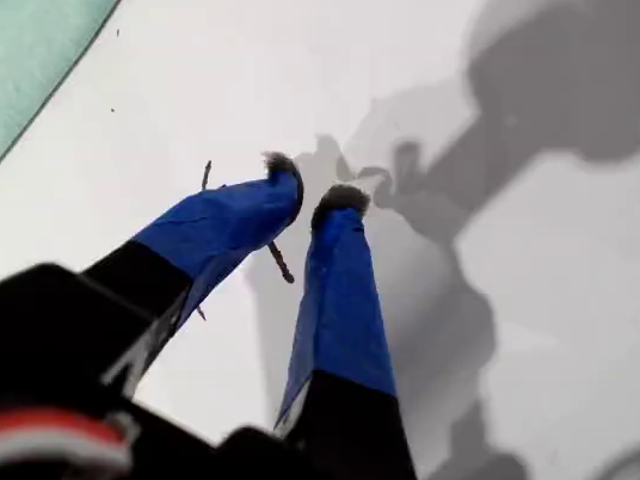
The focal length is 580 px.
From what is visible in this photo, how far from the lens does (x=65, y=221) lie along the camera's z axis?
9.24 inches

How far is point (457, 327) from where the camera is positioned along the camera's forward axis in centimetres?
17.1

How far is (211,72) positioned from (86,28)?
55 mm

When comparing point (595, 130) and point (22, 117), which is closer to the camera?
point (595, 130)

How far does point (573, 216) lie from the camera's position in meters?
0.153

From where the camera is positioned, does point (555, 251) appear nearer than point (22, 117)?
Yes

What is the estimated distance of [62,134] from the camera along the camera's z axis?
0.228 meters

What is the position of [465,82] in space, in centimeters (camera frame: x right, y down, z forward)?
(3.9, -4.3, 16.1)

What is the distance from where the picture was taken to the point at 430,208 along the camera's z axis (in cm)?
17.0

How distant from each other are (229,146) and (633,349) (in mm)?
133

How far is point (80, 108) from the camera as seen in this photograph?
223mm

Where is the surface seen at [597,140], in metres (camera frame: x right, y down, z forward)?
(0.070, -0.025, 0.149)

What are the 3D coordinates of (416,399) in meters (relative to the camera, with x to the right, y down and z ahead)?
(0.030, 0.049, 0.179)

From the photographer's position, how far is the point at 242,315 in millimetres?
203

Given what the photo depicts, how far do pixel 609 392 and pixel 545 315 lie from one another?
0.025 meters

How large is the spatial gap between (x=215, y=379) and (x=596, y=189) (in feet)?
0.458

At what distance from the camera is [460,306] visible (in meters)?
0.169

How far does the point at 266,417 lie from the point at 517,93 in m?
0.132

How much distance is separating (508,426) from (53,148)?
193 millimetres

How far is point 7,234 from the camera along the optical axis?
25.0 centimetres

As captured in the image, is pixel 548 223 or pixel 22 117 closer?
pixel 548 223
